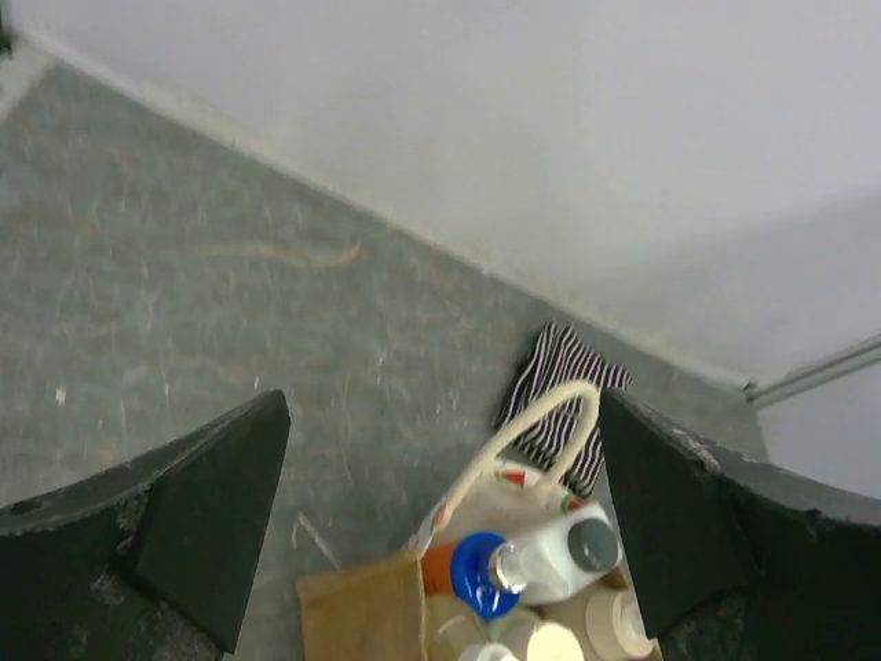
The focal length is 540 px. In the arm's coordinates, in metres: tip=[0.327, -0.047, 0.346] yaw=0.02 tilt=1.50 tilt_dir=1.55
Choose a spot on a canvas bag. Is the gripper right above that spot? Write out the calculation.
Canvas bag: pixel (362, 612)
Going straight down, the gripper lands at: (204, 586)
Error right in the picture ≈ 0.088 m
Error up in the picture ≈ -0.021 m
Picture right, in the arm's axes = (cos(yaw), sin(yaw)) = (cos(0.02), sin(0.02)) = (1.000, 0.020)
Picture up, in the arm's axes = (-sin(yaw), cos(yaw)) = (-0.020, 1.000)
Move = error right × picture right + error up × picture up = 0.088 × (1.000, 0.020) + (-0.021) × (-0.020, 1.000) = (0.088, -0.019) m
New position = tip + move = (0.327, -0.047) + (0.088, -0.019) = (0.415, -0.066) m
Length of the move = √(0.088² + (-0.019)²) = 0.090 m
Lined up (within 0.02 m)? 0.090 ≥ 0.02, so no
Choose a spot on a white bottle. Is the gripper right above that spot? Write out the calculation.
White bottle: pixel (548, 563)
Going straight down, the gripper lands at: (204, 586)
Error right in the picture ≈ 0.166 m
Error up in the picture ≈ 0.001 m
Picture right, in the arm's axes = (cos(yaw), sin(yaw)) = (cos(0.02), sin(0.02)) = (1.000, 0.020)
Picture up, in the arm's axes = (-sin(yaw), cos(yaw)) = (-0.020, 1.000)
Move = error right × picture right + error up × picture up = 0.166 × (1.000, 0.020) + 0.001 × (-0.020, 1.000) = (0.166, 0.004) m
New position = tip + move = (0.327, -0.047) + (0.166, 0.004) = (0.493, -0.043) m
Length of the move = √(0.166² + 0.004²) = 0.166 m
Lined up (within 0.02 m)? 0.166 ≥ 0.02, so no
